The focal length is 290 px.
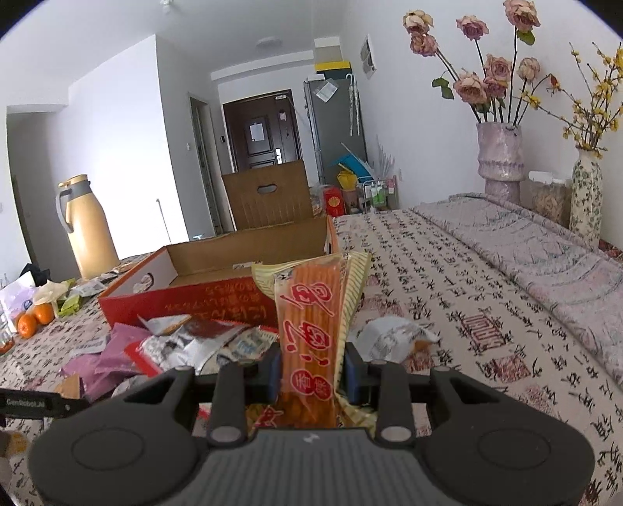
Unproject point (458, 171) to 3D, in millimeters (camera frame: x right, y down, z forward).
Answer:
(611, -461, 1042)

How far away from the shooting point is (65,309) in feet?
1.466

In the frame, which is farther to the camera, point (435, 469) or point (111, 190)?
point (111, 190)

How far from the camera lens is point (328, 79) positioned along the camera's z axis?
2.542m

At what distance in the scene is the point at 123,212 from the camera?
8.568 ft

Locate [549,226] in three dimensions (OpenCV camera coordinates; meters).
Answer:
(0.457, -0.106, 0.414)

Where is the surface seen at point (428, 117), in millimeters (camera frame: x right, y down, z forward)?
(570, -806, 1180)

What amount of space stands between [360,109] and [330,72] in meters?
0.571

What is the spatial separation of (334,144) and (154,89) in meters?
2.014

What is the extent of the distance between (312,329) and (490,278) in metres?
0.333

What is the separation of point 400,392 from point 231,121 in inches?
200.47

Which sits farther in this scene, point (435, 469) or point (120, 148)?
point (120, 148)

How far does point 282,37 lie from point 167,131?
6.689 ft

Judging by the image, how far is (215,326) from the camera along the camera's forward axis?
23.8cm

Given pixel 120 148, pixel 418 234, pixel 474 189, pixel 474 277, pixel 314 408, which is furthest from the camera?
pixel 120 148

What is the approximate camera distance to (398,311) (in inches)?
12.41

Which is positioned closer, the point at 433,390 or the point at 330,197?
the point at 433,390

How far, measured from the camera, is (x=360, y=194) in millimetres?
2178

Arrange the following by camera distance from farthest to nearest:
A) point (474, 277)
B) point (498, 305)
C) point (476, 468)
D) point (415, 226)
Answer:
1. point (415, 226)
2. point (474, 277)
3. point (498, 305)
4. point (476, 468)

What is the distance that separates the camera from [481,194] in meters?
0.644

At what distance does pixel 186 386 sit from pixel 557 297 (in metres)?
0.365

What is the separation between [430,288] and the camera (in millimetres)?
349

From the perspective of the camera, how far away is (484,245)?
1.366 ft
